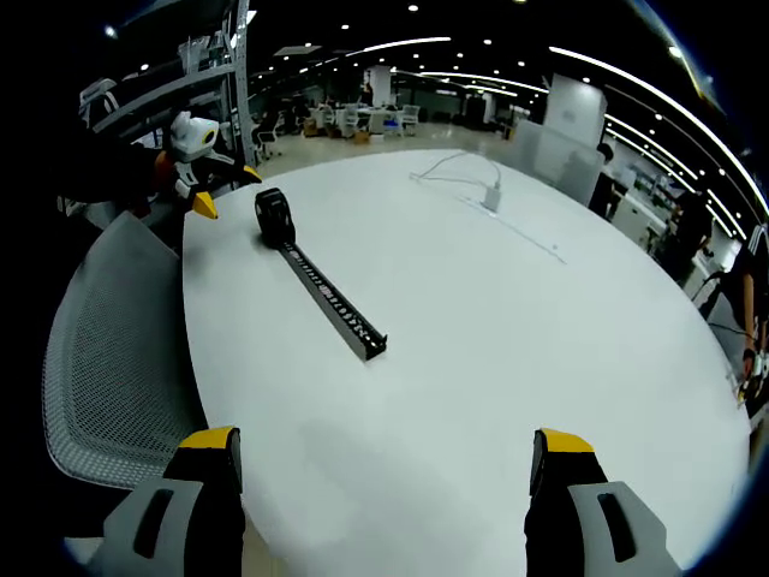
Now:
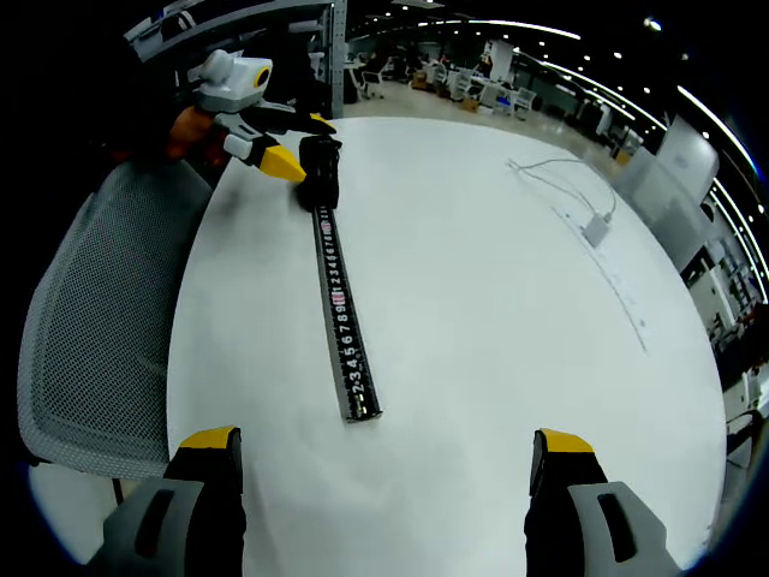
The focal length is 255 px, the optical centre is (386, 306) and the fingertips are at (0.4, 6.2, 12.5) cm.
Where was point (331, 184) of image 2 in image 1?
[288, 227]
